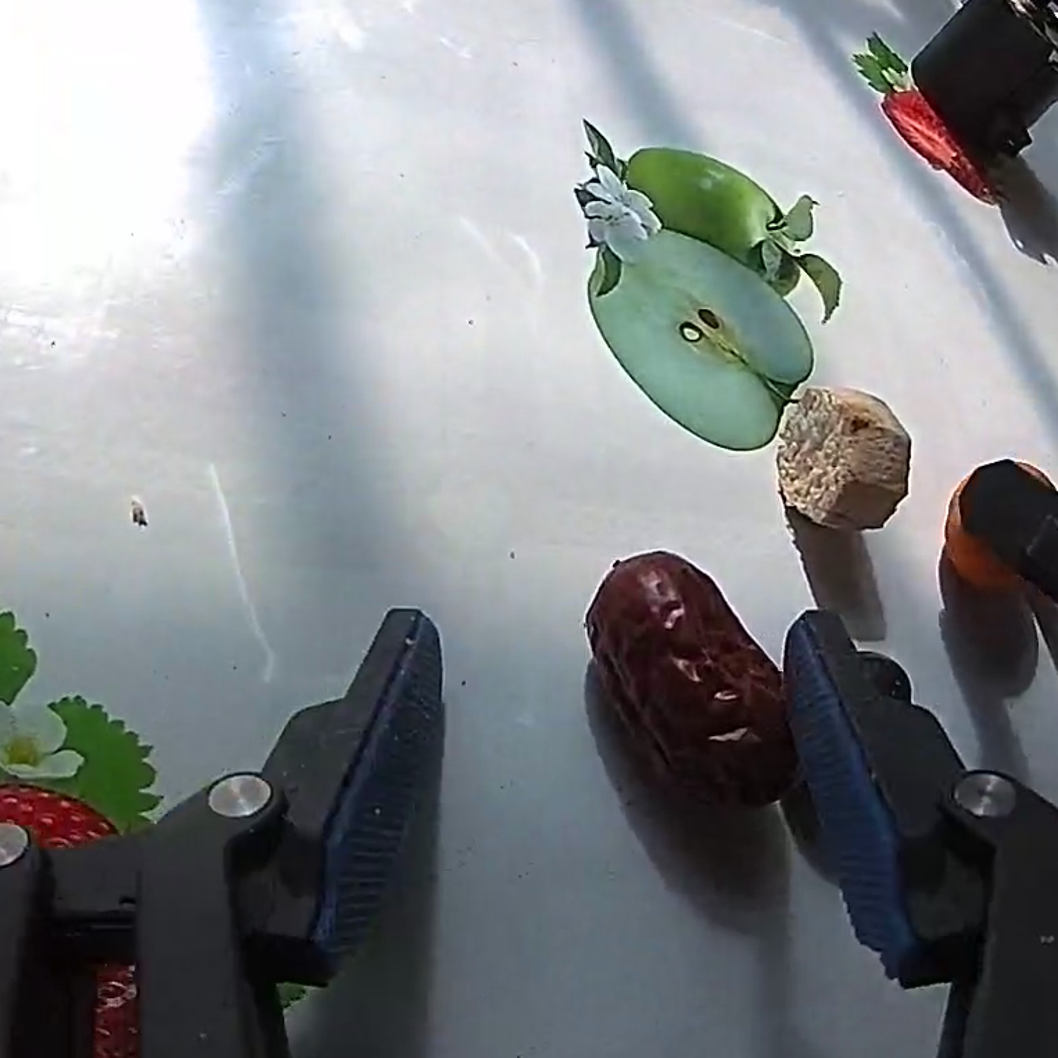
> If something struck the red fruit located at (913,119) on its left as seen in the photo, would the red fruit located at (913,119) move toward the middle or the edge of the frame?
The edge
> Of the two ends of the x-interval covering the wrinkled dark red date and the red fruit located at (913,119), which, right or left, is set by the wrinkled dark red date?
Left
> If the photo were rotated a quarter turn counterclockwise, would the wrinkled dark red date end up nearer the top or bottom?
Top
> When painting this scene from back to front, would the red fruit located at (913,119) be painted before the wrinkled dark red date?
Yes
> Turn the image upside down: which of the red fruit located at (913,119) or the wrinkled dark red date would now appear lower?
The red fruit
